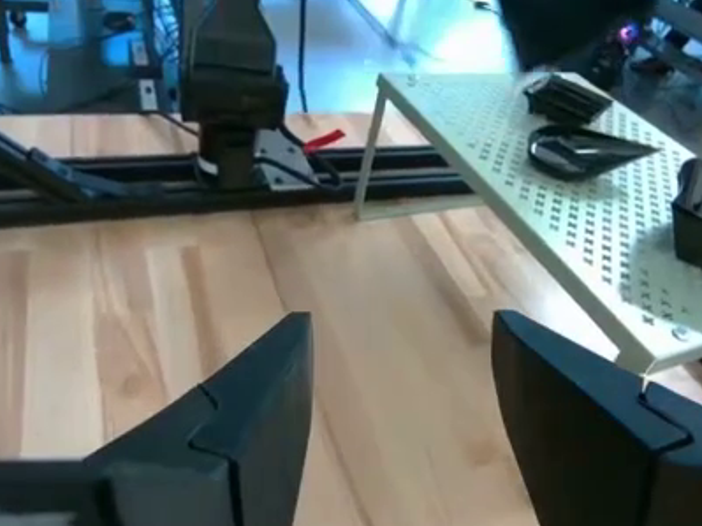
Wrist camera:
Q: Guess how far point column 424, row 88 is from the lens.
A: 46.8 cm
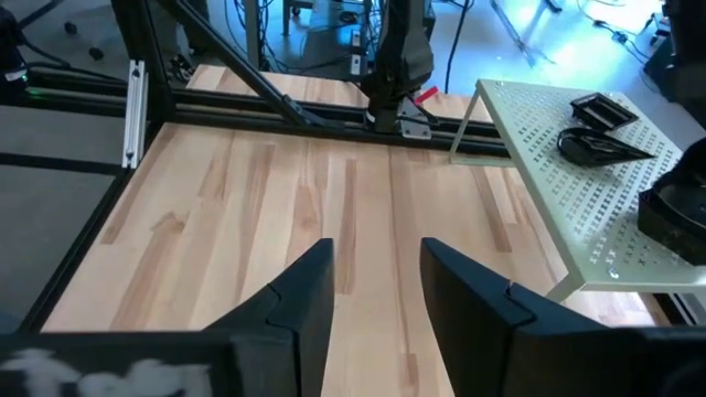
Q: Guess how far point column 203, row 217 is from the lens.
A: 46.7 cm
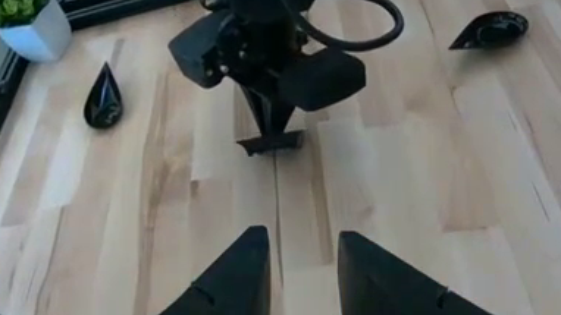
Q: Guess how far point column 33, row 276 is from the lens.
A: 44.4 cm
